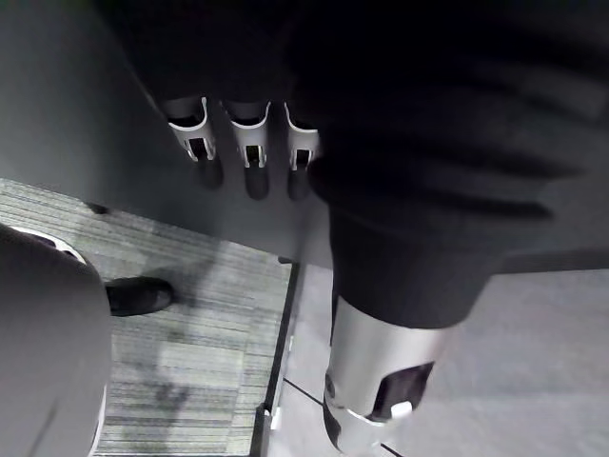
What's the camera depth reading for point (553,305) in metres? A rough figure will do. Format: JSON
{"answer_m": 0.25}
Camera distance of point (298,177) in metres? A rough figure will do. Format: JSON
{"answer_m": 0.17}
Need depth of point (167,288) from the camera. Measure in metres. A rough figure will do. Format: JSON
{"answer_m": 0.60}
